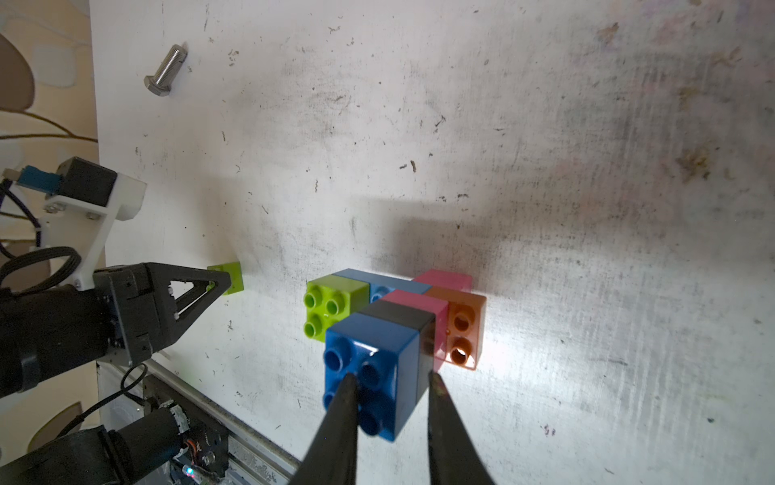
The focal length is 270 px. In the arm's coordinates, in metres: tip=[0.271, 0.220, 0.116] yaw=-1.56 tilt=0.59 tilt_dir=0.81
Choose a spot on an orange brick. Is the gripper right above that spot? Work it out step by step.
Orange brick: at (466, 304)
Spot straight below the gripper: (395, 391)
Error right in the picture: about 0.012 m
Error up in the picture: about 0.015 m
Picture right, in the arm's axes = (cos(yaw), sin(yaw)) = (cos(-1.56), sin(-1.56)) = (0.011, -1.000)
Picture up, in the arm's axes = (-sin(yaw), cos(yaw)) = (1.000, 0.011)
Move = error right * picture right + error up * picture up = 0.012 * (0.011, -1.000) + 0.015 * (1.000, 0.011) = (0.015, -0.012) m
Target = tip + move = (0.271, 0.220) + (0.015, -0.012) = (0.286, 0.208) m
Distance to move = sqrt(0.015^2 + (-0.012)^2) = 0.019 m
Lined up (within 0.02 m)? 0.019 < 0.02, so yes
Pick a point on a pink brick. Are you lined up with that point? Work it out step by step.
Pink brick: at (458, 281)
Spot straight below the gripper: (395, 391)
Error right in the picture: about -0.001 m
Error up in the picture: about 0.018 m
Picture right, in the arm's axes = (cos(yaw), sin(yaw)) = (cos(-1.56), sin(-1.56)) = (0.011, -1.000)
Picture up, in the arm's axes = (-sin(yaw), cos(yaw)) = (1.000, 0.011)
Move = error right * picture right + error up * picture up = -0.001 * (0.011, -1.000) + 0.018 * (1.000, 0.011) = (0.018, 0.001) m
Target = tip + move = (0.271, 0.220) + (0.018, 0.001) = (0.289, 0.221) m
Distance to move = sqrt(0.018^2 + 0.001^2) = 0.018 m
Lined up (within 0.02 m)? 0.018 < 0.02, so yes
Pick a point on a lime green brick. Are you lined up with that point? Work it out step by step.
Lime green brick: at (335, 297)
Spot straight below the gripper: (395, 391)
Error right in the picture: about -0.063 m
Error up in the picture: about 0.013 m
Picture right, in the arm's axes = (cos(yaw), sin(yaw)) = (cos(-1.56), sin(-1.56)) = (0.011, -1.000)
Picture up, in the arm's axes = (-sin(yaw), cos(yaw)) = (1.000, 0.011)
Move = error right * picture right + error up * picture up = -0.063 * (0.011, -1.000) + 0.013 * (1.000, 0.011) = (0.012, 0.063) m
Target = tip + move = (0.271, 0.220) + (0.012, 0.063) = (0.283, 0.283) m
Distance to move = sqrt(0.012^2 + 0.063^2) = 0.064 m
Lined up (within 0.02 m)? 0.064 >= 0.02, so no
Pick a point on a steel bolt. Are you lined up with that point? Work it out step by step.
Steel bolt: at (160, 81)
Spot straight below the gripper: (395, 391)
Error right in the picture: about -0.374 m
Error up in the picture: about 0.213 m
Picture right, in the arm's axes = (cos(yaw), sin(yaw)) = (cos(-1.56), sin(-1.56)) = (0.011, -1.000)
Picture up, in the arm's axes = (-sin(yaw), cos(yaw)) = (1.000, 0.011)
Move = error right * picture right + error up * picture up = -0.374 * (0.011, -1.000) + 0.213 * (1.000, 0.011) = (0.209, 0.376) m
Target = tip + move = (0.271, 0.220) + (0.209, 0.376) = (0.480, 0.596) m
Distance to move = sqrt(0.209^2 + 0.376^2) = 0.430 m
Lined up (within 0.02 m)? 0.430 >= 0.02, so no
